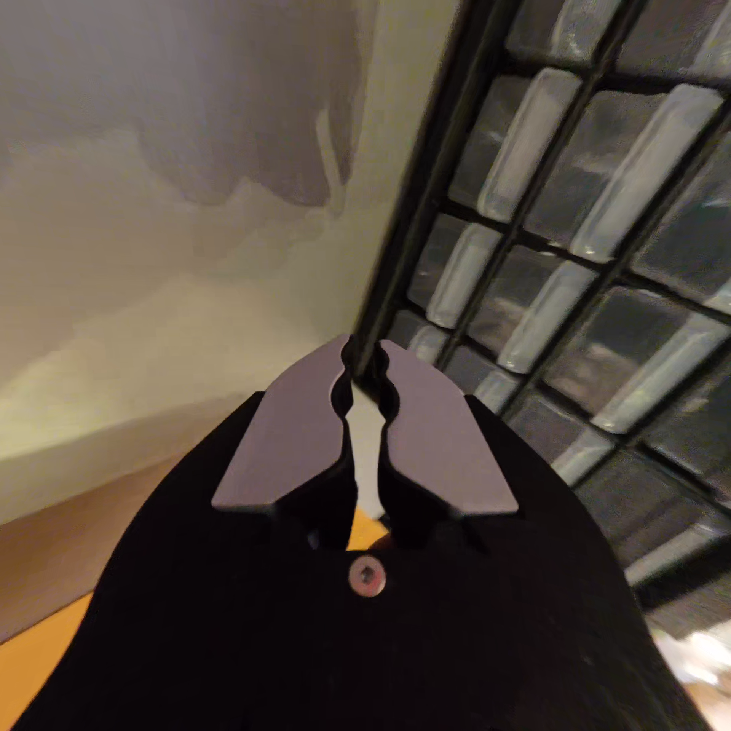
- pixel (163, 189) distance from viewpoint: 9.8 cm
- pixel (576, 17) z distance from camera: 11.0 cm
- pixel (41, 479) distance from lens: 12.3 cm
